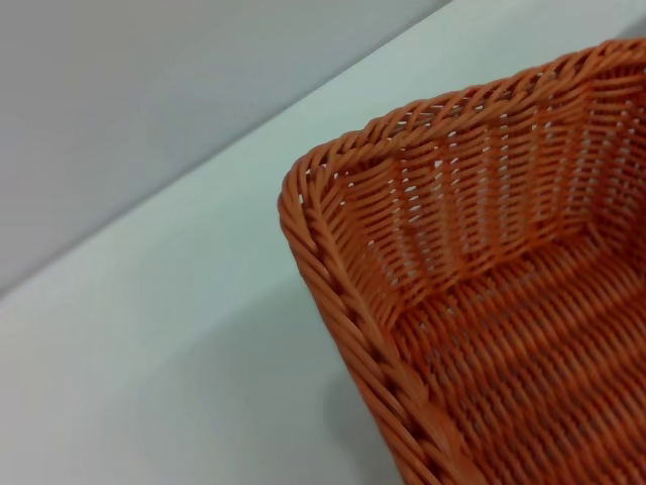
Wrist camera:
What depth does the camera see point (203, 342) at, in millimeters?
approx. 372 millimeters
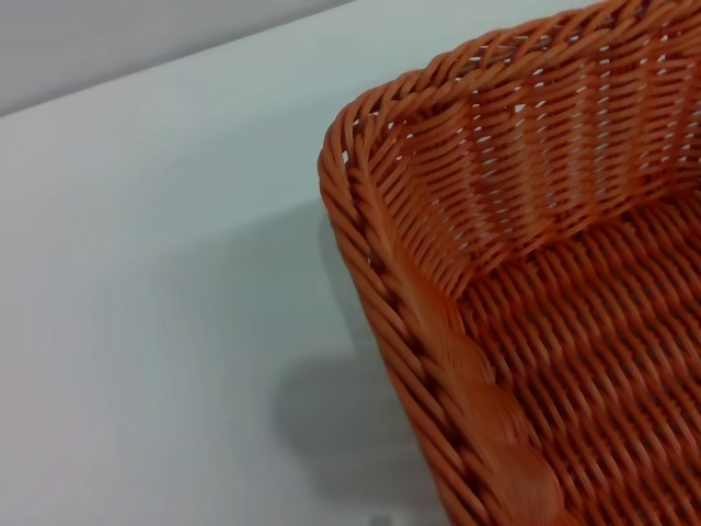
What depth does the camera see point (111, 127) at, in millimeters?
approx. 367 millimeters
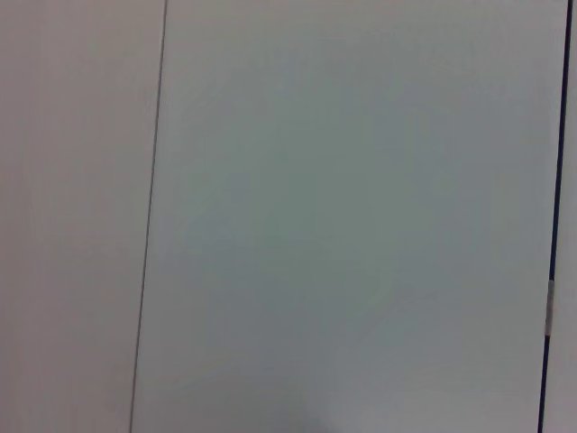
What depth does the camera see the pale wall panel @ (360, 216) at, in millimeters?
approx. 509 millimeters
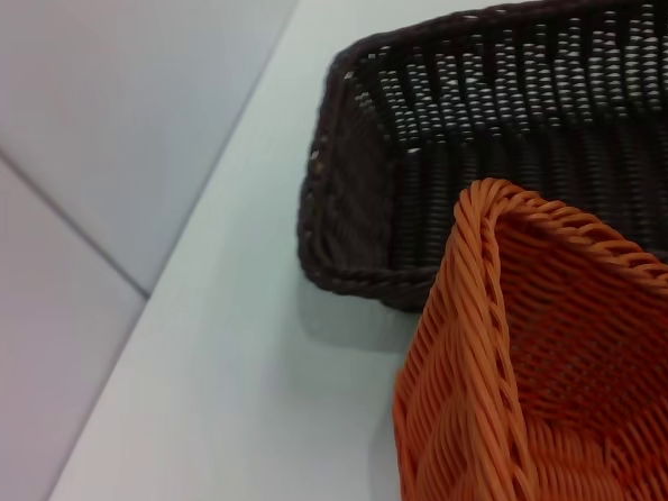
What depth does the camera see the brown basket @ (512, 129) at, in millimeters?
approx. 514 millimeters
